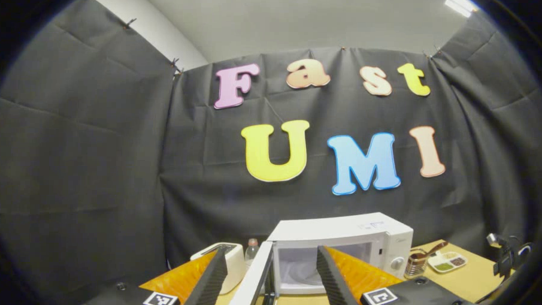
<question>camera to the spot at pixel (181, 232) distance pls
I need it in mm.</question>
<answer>909</answer>
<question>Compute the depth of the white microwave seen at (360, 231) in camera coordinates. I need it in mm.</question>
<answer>466</answer>
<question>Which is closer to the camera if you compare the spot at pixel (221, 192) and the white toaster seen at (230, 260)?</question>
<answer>white toaster seen at (230, 260)</answer>
